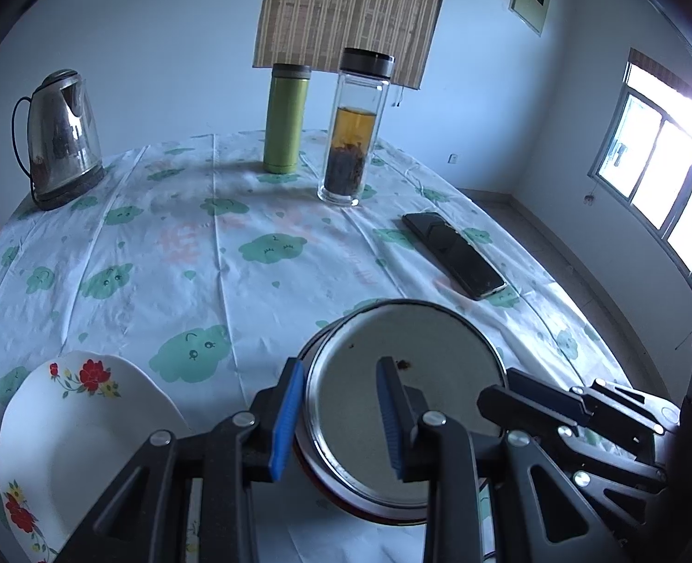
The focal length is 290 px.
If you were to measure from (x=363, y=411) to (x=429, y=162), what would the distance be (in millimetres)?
2470

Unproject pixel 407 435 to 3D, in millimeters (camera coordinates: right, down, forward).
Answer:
(18, 44, 71)

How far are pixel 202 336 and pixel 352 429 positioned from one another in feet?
0.471

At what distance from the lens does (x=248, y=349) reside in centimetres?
20.5

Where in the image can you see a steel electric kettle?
(60, 135)

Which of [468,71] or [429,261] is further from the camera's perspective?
[468,71]

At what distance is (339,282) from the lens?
10.97 inches

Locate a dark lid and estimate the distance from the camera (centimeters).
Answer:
(368,63), 25.6 centimeters

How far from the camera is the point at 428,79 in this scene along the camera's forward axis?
1659 millimetres

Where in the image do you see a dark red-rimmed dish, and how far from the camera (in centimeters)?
[377, 510], 9.0 centimeters

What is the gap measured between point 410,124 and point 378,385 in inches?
88.32

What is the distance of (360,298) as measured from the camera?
0.270 m

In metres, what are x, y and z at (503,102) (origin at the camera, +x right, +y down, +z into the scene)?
(1.493, -1.709, 1.973)

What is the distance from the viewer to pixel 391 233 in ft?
1.188

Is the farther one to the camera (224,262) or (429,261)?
(429,261)

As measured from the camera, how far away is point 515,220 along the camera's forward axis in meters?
2.705

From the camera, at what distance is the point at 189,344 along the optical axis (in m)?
0.193

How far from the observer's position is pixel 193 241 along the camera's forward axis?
28.0cm

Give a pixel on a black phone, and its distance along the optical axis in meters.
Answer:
(456,253), 0.350 meters

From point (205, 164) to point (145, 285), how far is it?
301 millimetres

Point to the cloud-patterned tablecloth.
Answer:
(164,256)

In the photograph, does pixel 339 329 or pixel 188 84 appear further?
pixel 188 84

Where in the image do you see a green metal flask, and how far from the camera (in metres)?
(285, 117), 0.376 metres
